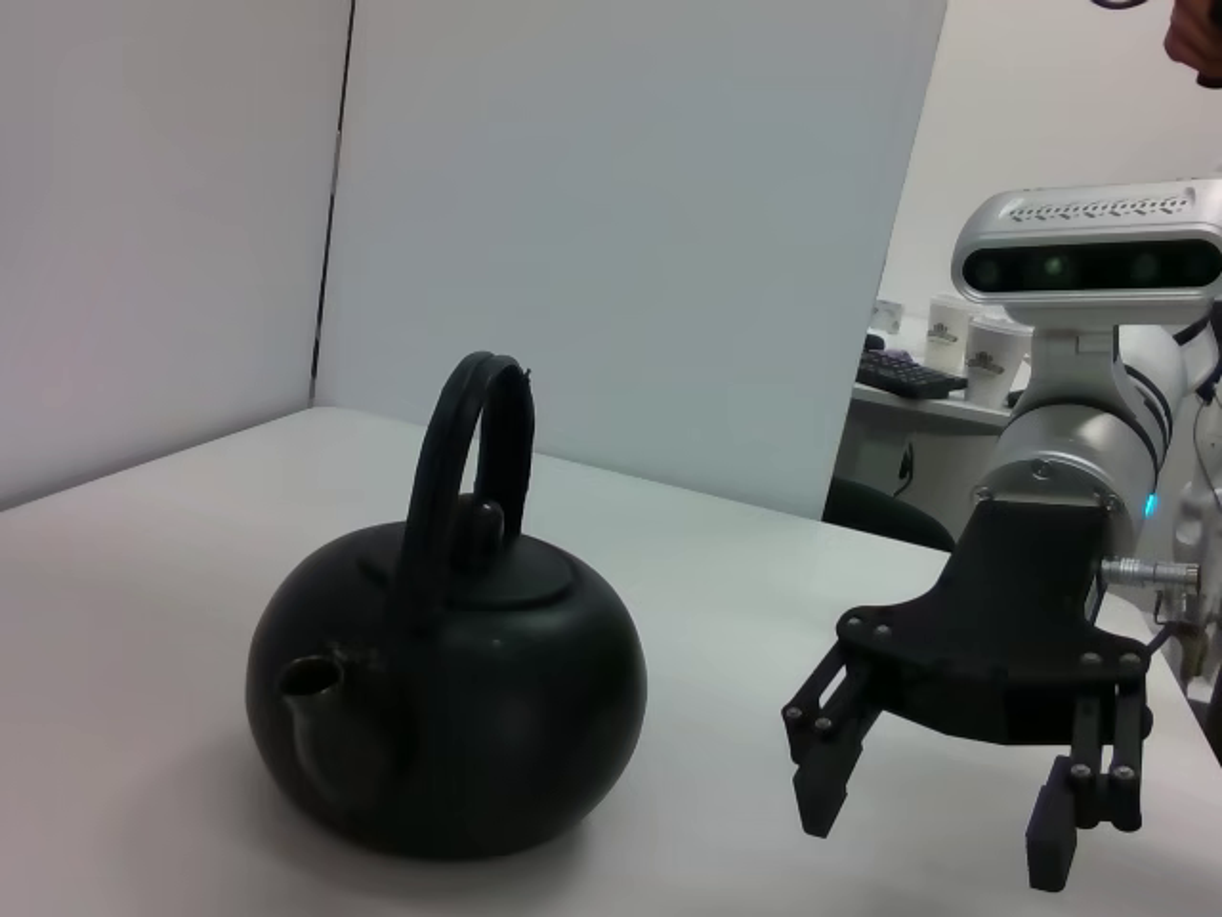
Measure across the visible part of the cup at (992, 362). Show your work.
True size ≈ 7.2 cm
Opposite edges: (967, 356), (1015, 368)
Size in the image = √((1015 − 967)² + (368 − 356)²) = 49 px
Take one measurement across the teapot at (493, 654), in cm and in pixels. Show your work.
True size ≈ 12.1 cm
Opposite edges: (346, 535), (627, 762)
Size in the image = √((627 − 346)² + (762 − 535)²) = 361 px
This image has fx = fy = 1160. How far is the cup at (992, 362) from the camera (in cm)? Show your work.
Depth = focal length × true size / size in the image = 1160 × 7.2 / 49 = 170.4 cm
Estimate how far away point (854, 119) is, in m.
0.77
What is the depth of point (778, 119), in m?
0.78
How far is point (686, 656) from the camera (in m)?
0.56
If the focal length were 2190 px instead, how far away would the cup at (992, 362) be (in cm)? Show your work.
Depth = focal length × true size / size in the image = 2190 × 7.2 / 49 = 321.8 cm
